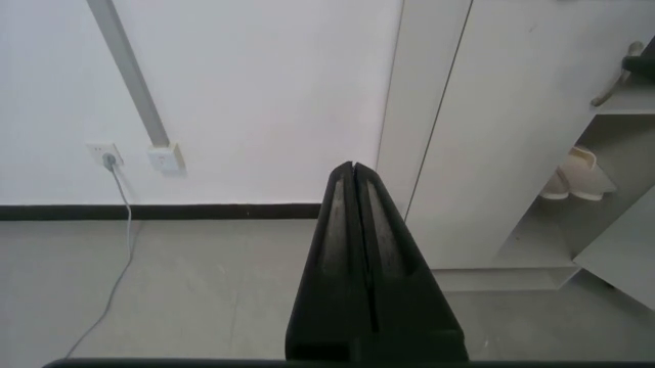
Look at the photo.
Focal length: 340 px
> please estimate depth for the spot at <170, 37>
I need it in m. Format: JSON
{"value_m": 0.61}
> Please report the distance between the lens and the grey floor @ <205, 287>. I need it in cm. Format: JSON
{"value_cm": 84}
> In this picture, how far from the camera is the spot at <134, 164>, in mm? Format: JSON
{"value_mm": 821}
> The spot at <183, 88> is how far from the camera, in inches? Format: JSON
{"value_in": 27}
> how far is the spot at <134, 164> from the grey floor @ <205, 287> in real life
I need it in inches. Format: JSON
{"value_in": 14}
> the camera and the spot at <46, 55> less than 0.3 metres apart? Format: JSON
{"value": false}
